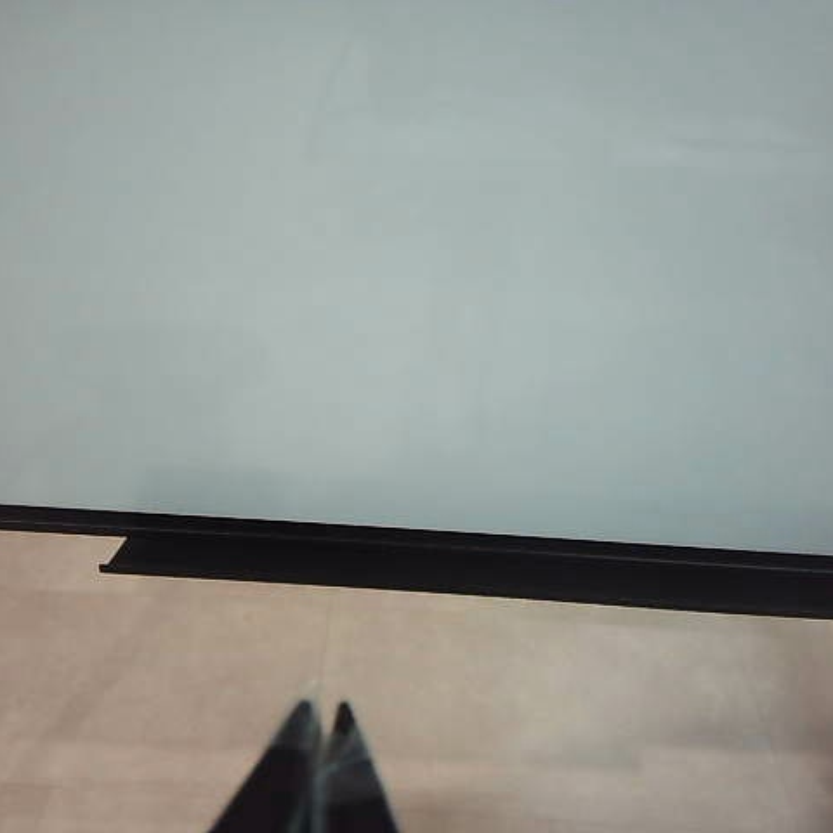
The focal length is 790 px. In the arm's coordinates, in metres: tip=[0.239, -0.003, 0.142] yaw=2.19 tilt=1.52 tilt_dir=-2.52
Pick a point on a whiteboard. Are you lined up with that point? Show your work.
Whiteboard: pixel (533, 268)
Going straight down, the gripper lands: below the picture
Offset right in the picture: about 0.092 m
Offset up in the picture: about 0.421 m
Picture right, in the arm's axes = (cos(yaw), sin(yaw)) = (cos(2.19), sin(2.19)) = (-0.580, 0.814)
Picture up, in the arm's axes = (-sin(yaw), cos(yaw)) = (-0.814, -0.580)
Move = offset right * picture right + offset up * picture up = 0.092 * (-0.580, 0.814) + 0.421 * (-0.814, -0.580) = (-0.396, -0.169) m
Target = tip + move = (0.239, -0.003) + (-0.396, -0.169) = (-0.157, -0.172) m
Distance to move = sqrt((-0.396)^2 + (-0.169)^2) = 0.431 m
Lined up (within 0.02 m)? 0.431 >= 0.02, so no
